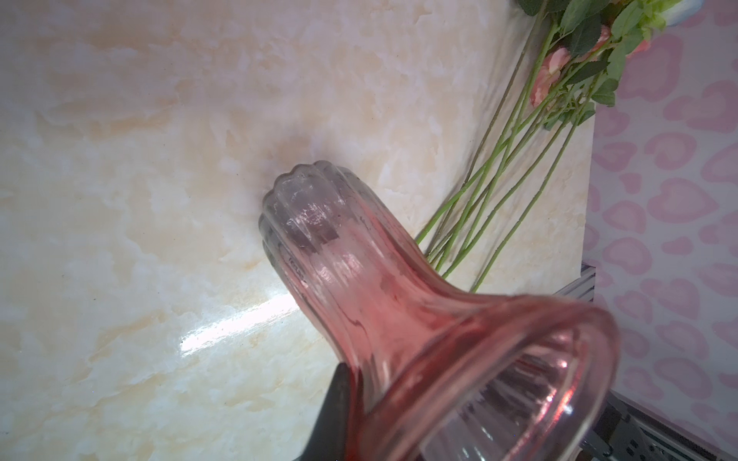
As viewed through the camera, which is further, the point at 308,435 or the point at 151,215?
the point at 308,435

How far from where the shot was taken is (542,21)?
349 mm

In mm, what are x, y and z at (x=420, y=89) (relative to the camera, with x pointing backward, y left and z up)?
(-290, -68, 148)

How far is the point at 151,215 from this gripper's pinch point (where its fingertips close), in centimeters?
20.5

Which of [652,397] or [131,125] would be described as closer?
[131,125]

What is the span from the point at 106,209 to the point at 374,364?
22.8 cm

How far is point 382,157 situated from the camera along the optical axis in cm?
28.4

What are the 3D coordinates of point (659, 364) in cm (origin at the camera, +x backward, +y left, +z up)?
(-51.2, -59.7, -24.9)

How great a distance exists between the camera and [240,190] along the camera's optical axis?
0.228 metres

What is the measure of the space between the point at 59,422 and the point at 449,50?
485mm

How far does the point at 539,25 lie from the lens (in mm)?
329

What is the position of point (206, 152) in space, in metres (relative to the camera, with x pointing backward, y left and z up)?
(-0.212, 0.125, 0.059)

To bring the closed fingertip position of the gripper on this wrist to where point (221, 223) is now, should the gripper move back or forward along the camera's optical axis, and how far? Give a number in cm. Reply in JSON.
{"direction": "forward", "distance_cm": 13.2}

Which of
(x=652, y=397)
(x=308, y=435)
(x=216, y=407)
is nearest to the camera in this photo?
(x=216, y=407)

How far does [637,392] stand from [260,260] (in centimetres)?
81.4

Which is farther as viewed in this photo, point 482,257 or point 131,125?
point 482,257

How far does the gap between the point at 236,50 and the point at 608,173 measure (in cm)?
66.1

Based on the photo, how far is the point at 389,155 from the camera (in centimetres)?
28.7

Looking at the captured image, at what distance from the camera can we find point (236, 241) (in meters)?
0.234

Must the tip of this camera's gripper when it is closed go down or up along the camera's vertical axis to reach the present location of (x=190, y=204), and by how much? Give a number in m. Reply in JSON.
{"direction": "up", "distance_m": 0.071}

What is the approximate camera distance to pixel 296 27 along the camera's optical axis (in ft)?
0.738

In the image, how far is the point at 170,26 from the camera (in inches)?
7.42

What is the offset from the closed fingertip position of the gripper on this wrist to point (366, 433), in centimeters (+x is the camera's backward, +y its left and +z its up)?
(3.0, -0.3, 0.3)

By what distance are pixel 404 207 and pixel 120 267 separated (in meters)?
0.269

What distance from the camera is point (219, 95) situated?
20.9cm

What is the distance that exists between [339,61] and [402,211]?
0.527 feet

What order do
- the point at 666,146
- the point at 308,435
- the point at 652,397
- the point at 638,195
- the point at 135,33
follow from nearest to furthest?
the point at 135,33, the point at 308,435, the point at 666,146, the point at 638,195, the point at 652,397
